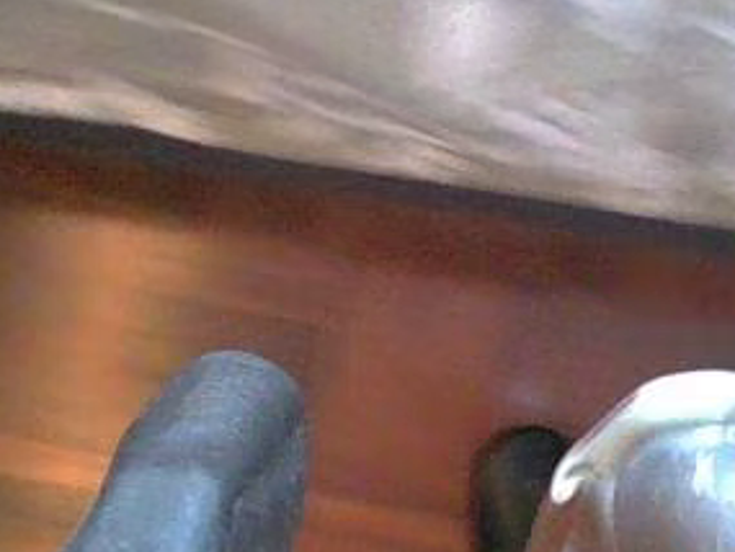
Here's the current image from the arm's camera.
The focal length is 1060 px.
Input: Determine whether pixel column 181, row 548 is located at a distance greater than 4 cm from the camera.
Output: Yep
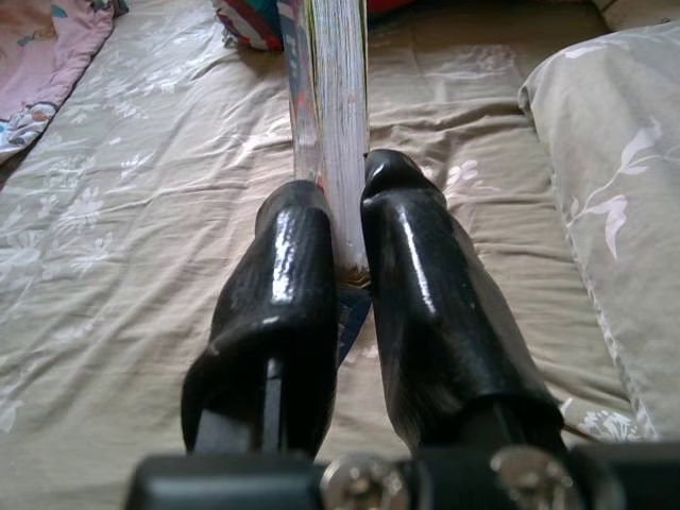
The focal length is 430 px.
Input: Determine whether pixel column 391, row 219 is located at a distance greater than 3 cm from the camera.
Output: Yep
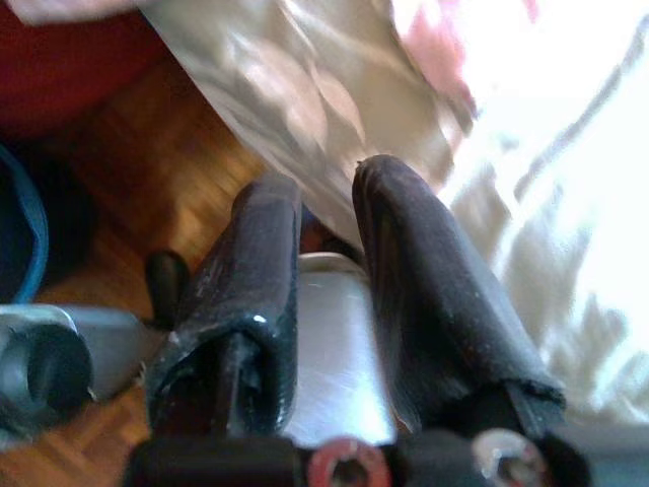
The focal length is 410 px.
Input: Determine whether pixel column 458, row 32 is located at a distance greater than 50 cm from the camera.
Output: Nope
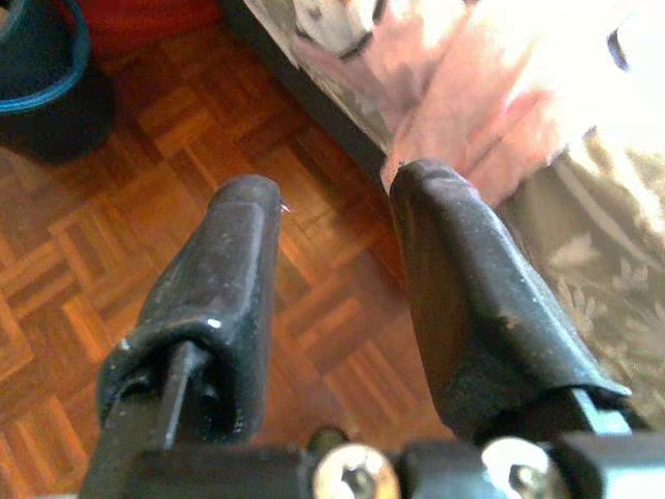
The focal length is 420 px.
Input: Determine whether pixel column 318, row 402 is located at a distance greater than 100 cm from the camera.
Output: Nope
